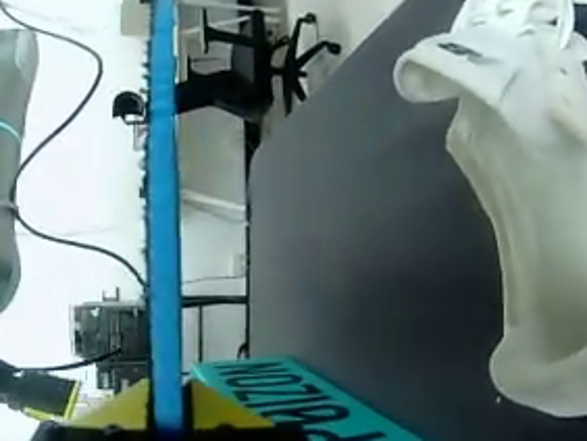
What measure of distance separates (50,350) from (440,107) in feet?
10.022

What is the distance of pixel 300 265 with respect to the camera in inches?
26.34

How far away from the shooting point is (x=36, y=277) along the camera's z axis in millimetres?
2629

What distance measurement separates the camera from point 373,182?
18.87 inches

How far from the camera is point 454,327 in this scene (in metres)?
0.343

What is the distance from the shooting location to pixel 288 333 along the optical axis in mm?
709

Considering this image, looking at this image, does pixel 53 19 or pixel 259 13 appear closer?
pixel 259 13

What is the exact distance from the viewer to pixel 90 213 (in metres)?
2.812

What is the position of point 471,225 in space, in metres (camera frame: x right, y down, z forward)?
(0.145, 0.003, 0.333)

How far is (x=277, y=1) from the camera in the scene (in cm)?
290.0

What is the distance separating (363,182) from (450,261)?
0.173 m

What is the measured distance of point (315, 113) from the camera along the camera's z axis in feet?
2.063

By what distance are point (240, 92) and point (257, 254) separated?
143.1 cm

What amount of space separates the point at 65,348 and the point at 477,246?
3.025 m

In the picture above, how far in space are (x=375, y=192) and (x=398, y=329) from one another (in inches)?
5.79

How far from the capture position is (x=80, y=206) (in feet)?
9.149

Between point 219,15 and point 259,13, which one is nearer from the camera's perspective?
point 259,13

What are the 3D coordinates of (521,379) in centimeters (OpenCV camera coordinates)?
(9.5, 5.9, 14.9)

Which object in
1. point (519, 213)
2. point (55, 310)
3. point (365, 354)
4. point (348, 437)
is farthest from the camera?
point (55, 310)

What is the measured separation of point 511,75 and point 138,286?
302.6 cm

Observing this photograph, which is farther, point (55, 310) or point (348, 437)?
point (55, 310)

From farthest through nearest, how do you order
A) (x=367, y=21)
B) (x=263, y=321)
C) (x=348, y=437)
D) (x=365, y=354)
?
(x=367, y=21), (x=263, y=321), (x=365, y=354), (x=348, y=437)

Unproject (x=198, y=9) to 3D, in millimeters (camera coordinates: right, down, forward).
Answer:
(-601, -1532, 2867)
